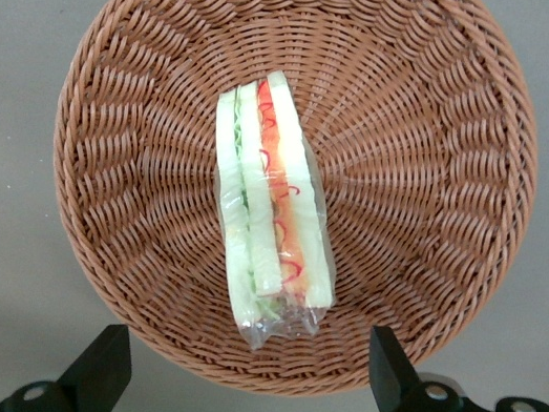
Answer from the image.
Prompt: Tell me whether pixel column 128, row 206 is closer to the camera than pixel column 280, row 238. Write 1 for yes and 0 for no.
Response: 0

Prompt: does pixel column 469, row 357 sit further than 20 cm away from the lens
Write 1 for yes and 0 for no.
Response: 1

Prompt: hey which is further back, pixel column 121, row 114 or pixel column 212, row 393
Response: pixel column 212, row 393

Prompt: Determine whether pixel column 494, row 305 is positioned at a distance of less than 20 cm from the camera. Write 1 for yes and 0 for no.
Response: 0

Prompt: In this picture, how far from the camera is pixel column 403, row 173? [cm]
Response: 27.6 cm

